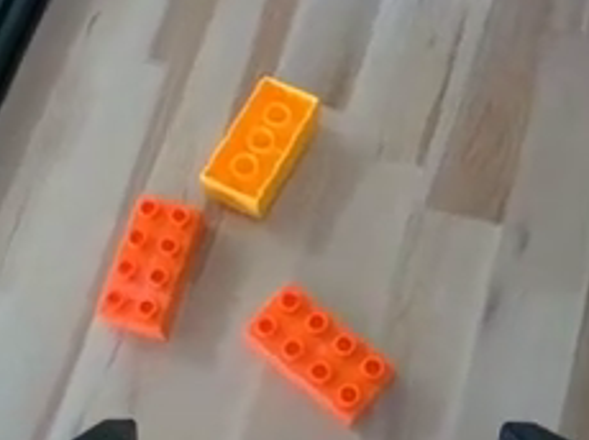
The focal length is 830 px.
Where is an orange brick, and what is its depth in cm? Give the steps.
Position in the image: (139, 298)
Edge pixels: (129, 331), (172, 202)
Size in the image = √((172 − 129)² + (331 − 202)²) = 136 px
True size ≈ 6.6 cm
Distance from the camera = focal length × true size ÷ size in the image = 830 × 6.6 ÷ 136 = 40.3 cm
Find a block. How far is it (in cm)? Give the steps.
Position in the image: (259, 149)
Edge pixels: (231, 127), (293, 164)
Size in the image = √((293 − 231)² + (164 − 127)²) = 72 px
True size ≈ 3.7 cm
Distance from the camera = focal length × true size ÷ size in the image = 830 × 3.7 ÷ 72 = 42.7 cm
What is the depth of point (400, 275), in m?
0.398
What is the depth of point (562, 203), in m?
0.401
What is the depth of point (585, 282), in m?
0.387
